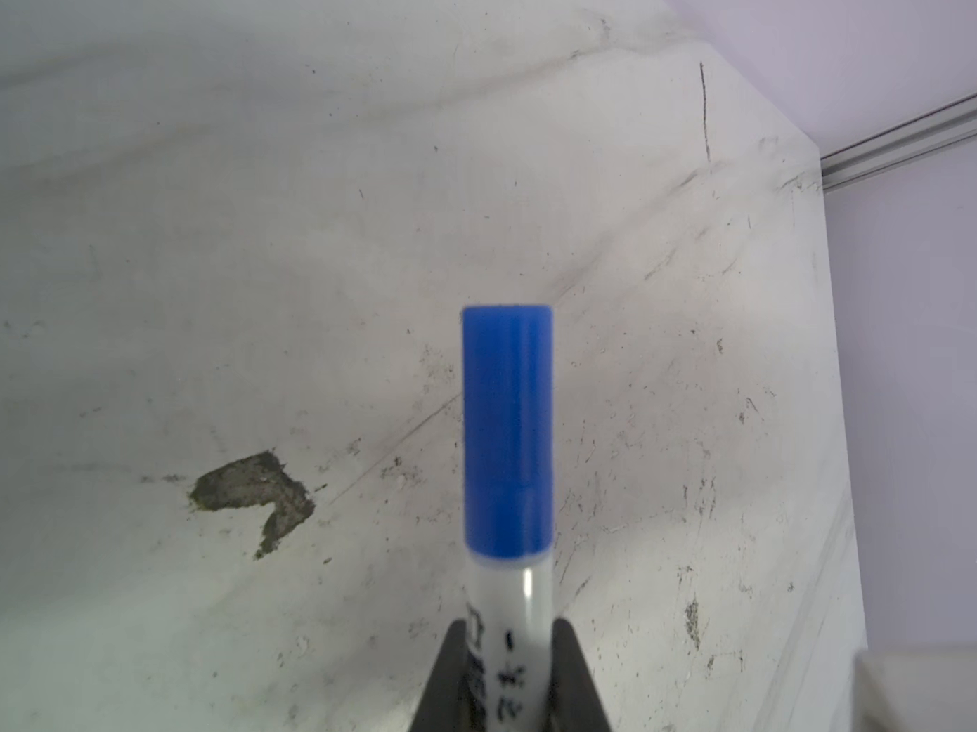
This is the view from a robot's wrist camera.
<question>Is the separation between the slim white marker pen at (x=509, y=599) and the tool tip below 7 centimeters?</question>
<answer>Yes</answer>
